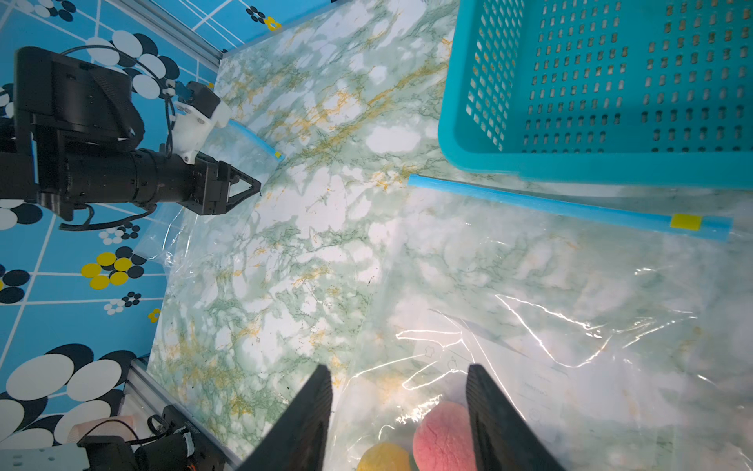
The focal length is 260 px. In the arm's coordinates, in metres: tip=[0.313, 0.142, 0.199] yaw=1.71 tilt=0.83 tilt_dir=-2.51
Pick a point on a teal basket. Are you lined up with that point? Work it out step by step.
Teal basket: pixel (592, 90)
Going straight down, the gripper lands at: (479, 332)
Gap right in the image ~ 0.117 m
Gap up in the image ~ 0.207 m
Image right, in the arm's axes = (cos(yaw), sin(yaw)) = (cos(1.71), sin(1.71)) = (-0.139, 0.990)
Image up, in the arm's axes = (-sin(yaw), cos(yaw)) = (-0.990, -0.139)
Move = gap right * image right + gap up * image up = 0.117 * (-0.139, 0.990) + 0.207 * (-0.990, -0.139) = (-0.221, 0.087) m
Goal = tip + move = (0.313, 0.142) + (-0.221, 0.087) = (0.092, 0.229) m
Length of the move = sqrt((-0.221)**2 + 0.087**2) = 0.238 m
Lined up (within 0.02 m)? 0.238 >= 0.02, so no
